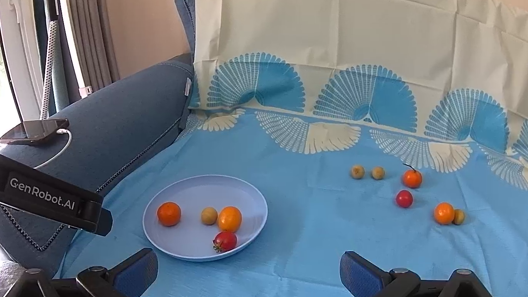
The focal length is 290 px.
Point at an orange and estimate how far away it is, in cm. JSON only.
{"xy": [229, 219], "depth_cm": 41.5}
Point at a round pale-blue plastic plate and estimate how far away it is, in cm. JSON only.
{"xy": [189, 240], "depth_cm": 41.3}
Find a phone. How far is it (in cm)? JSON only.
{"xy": [28, 132], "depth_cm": 39.4}
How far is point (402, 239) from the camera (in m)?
0.391
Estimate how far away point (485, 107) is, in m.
0.533
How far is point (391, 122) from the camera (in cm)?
65.4
